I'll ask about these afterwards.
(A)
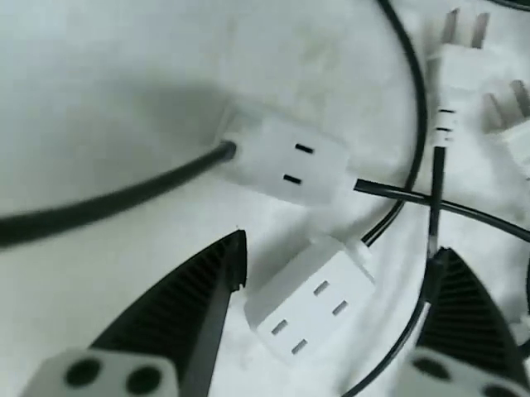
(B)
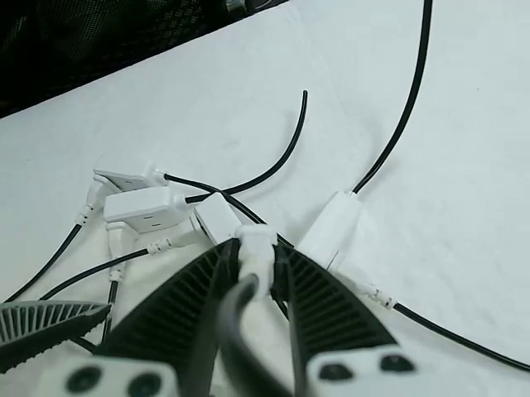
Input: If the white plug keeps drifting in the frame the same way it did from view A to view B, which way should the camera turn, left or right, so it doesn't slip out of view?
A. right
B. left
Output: B
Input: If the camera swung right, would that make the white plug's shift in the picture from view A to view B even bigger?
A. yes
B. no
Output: A
